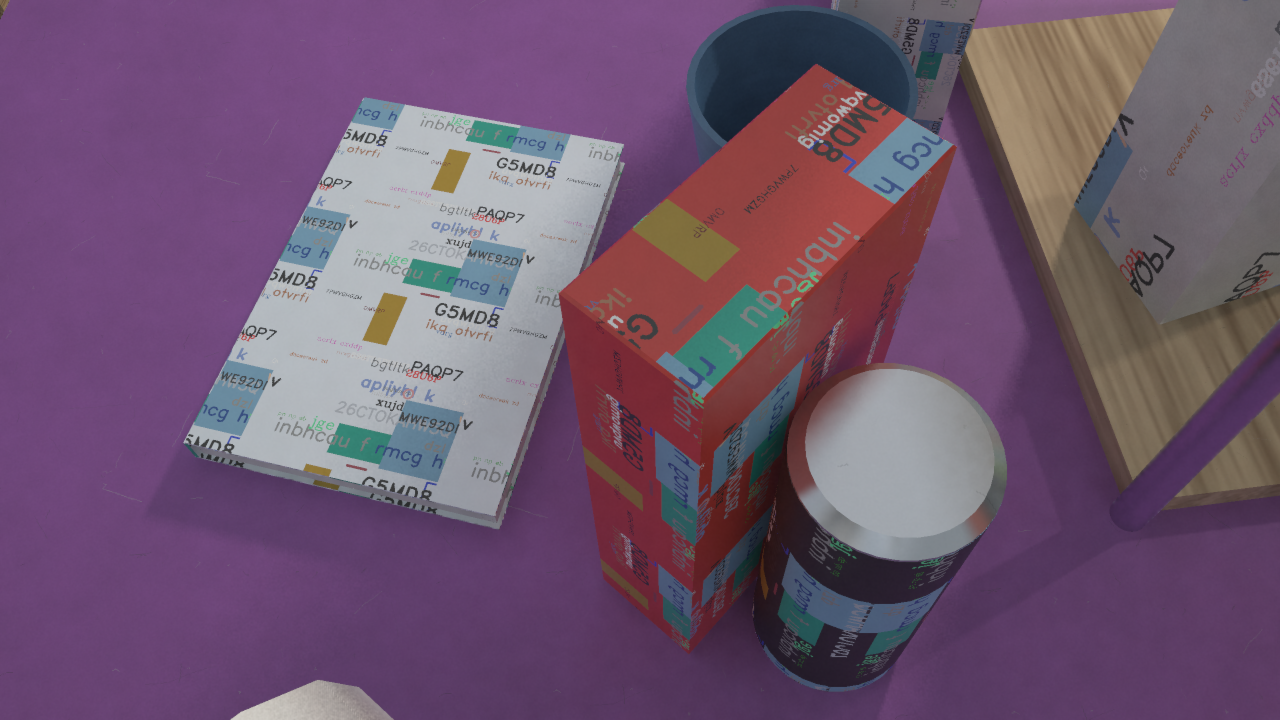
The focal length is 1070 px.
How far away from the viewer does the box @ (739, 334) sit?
About 218mm.

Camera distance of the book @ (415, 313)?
About 426mm.

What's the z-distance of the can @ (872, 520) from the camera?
About 249mm.

